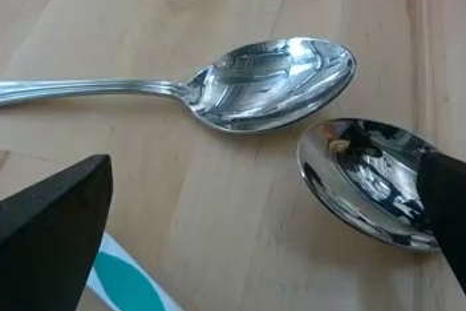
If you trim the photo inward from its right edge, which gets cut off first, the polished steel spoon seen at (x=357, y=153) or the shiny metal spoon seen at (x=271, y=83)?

the polished steel spoon

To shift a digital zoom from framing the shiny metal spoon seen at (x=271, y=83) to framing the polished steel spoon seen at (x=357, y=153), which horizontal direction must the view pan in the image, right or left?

right

